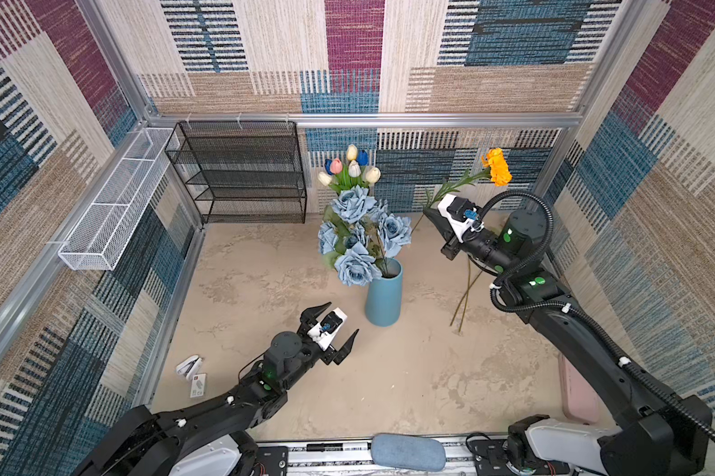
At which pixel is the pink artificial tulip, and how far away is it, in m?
(336, 167), 0.932 m
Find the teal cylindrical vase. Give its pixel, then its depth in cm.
(384, 295), 83.7 cm
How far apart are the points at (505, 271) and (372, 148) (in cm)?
63.3
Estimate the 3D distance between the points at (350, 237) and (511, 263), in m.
0.313
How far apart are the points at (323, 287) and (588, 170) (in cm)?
83.2
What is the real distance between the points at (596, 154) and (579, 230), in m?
0.217
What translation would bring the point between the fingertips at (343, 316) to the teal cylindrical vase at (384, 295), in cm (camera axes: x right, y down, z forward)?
9.9, -4.8, 2.6
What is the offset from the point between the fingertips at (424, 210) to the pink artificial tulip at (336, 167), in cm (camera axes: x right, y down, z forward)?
-19.0, -14.3, 23.3
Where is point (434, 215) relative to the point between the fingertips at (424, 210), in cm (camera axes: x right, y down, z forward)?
1.4, 1.3, -3.0
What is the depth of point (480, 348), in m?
0.923
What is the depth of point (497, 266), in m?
0.611
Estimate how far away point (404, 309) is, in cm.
99.6
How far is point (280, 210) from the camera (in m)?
1.260
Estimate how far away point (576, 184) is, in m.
1.026
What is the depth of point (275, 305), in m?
1.007
